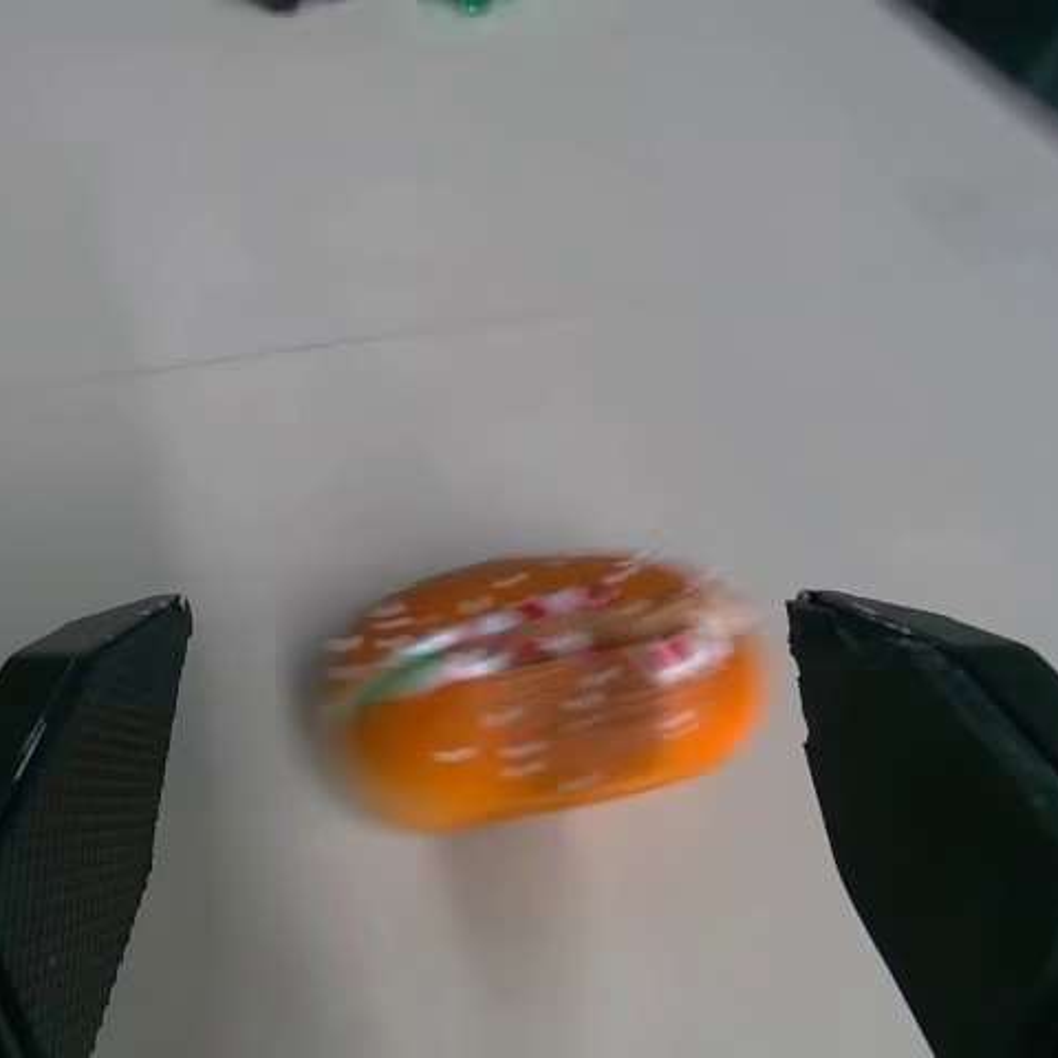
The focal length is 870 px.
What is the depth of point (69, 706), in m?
0.069
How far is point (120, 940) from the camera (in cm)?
7.6
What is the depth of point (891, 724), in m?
0.077
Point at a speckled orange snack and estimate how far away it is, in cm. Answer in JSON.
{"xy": [508, 688], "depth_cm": 14.3}
